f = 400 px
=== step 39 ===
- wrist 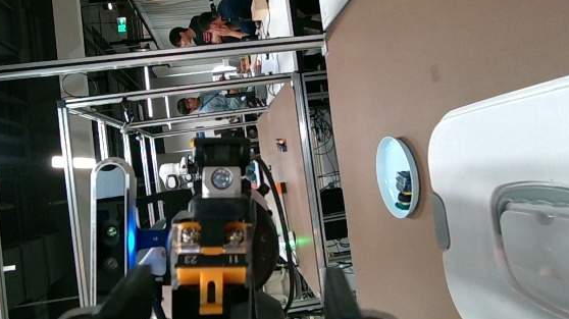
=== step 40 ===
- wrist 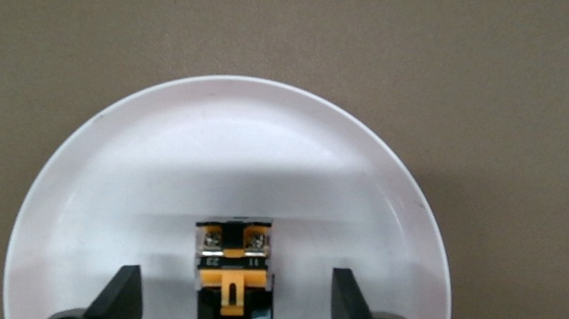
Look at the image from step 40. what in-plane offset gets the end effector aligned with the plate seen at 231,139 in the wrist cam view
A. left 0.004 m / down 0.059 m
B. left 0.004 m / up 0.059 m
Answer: B
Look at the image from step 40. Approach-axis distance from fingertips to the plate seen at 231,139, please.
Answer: 0.015 m
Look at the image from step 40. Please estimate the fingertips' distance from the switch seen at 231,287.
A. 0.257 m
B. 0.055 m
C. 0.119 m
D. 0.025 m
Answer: D
